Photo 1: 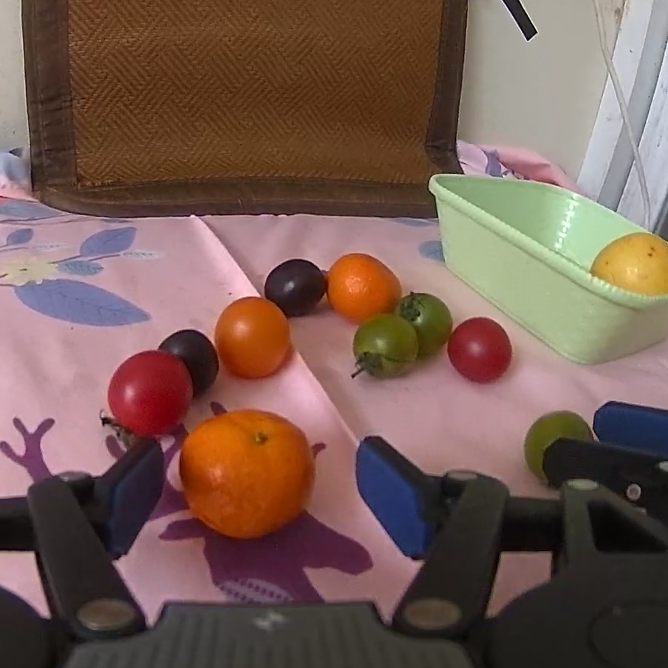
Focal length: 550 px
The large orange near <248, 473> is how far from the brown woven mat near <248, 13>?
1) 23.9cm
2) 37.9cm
2)
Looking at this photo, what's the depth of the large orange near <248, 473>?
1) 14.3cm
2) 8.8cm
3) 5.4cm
1)
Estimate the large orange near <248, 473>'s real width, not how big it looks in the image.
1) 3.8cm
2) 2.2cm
1)
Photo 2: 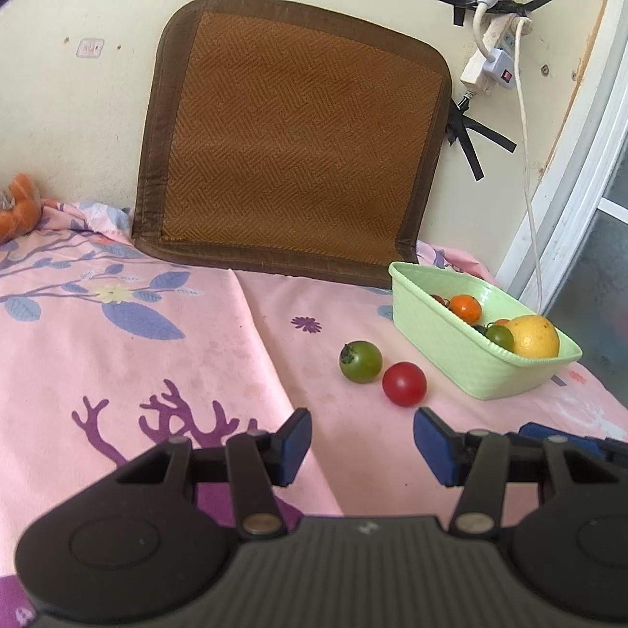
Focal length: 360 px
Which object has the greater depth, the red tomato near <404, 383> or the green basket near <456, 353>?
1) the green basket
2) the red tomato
1)
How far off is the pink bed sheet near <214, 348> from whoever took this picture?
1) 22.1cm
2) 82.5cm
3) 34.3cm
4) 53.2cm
1)
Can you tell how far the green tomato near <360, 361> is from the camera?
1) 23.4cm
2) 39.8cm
1)
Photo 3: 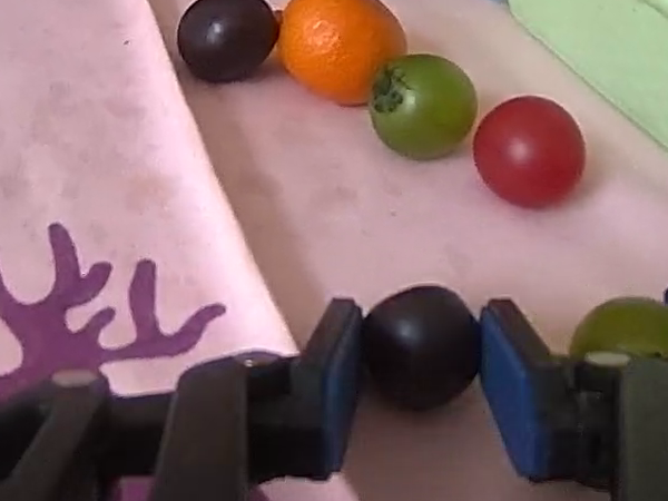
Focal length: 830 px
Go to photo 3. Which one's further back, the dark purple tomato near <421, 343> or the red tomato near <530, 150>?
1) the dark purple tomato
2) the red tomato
2)
